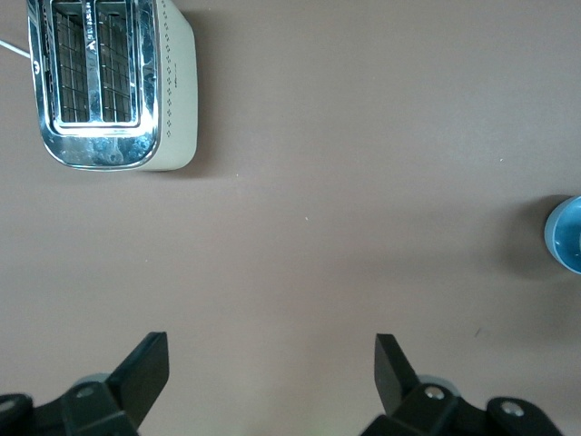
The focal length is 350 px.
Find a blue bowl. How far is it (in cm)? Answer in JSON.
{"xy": [564, 222], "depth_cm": 54.8}
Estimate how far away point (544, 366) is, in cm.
63.3
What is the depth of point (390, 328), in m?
0.633
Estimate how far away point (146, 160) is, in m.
0.435
